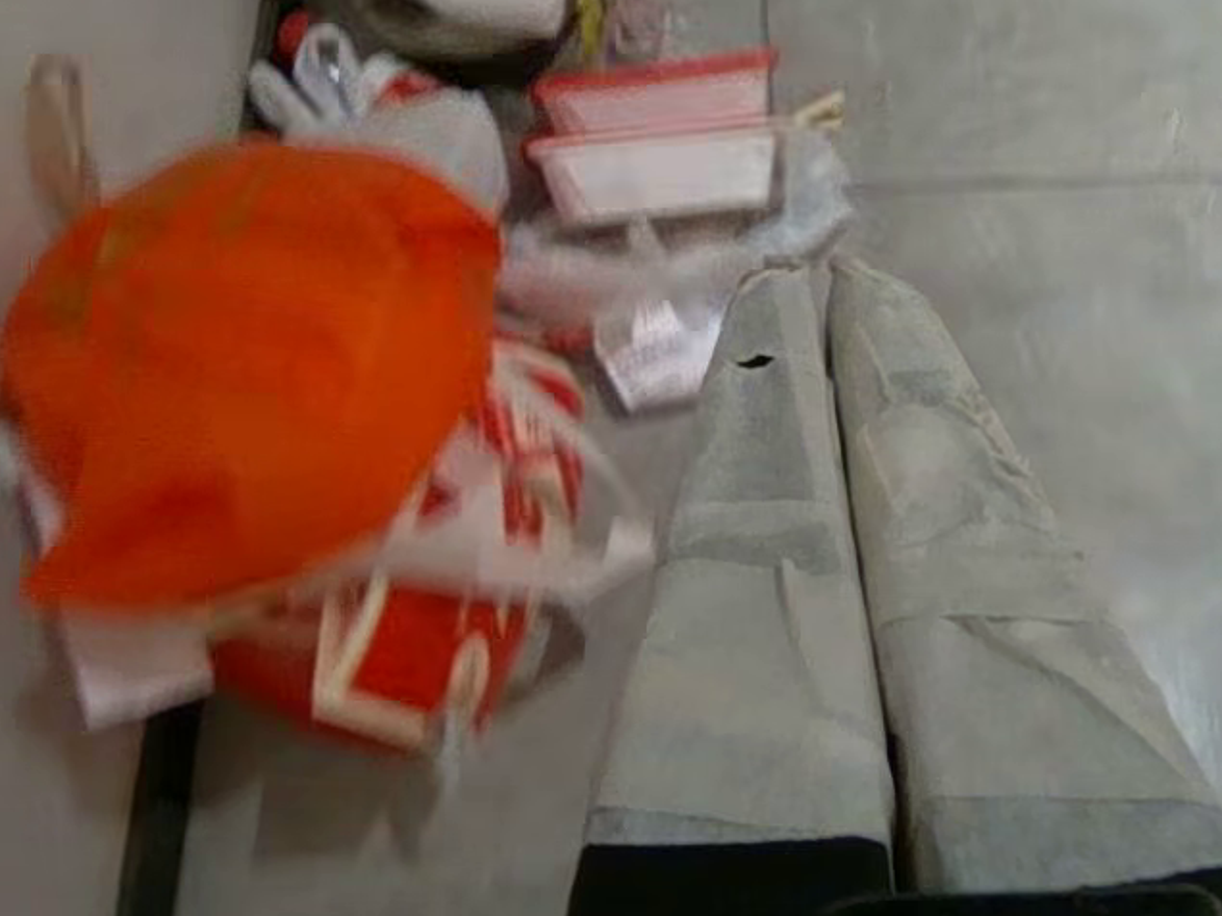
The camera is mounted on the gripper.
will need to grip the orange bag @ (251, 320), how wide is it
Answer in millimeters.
about 199 millimeters
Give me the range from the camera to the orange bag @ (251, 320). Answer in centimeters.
about 49.4 centimeters
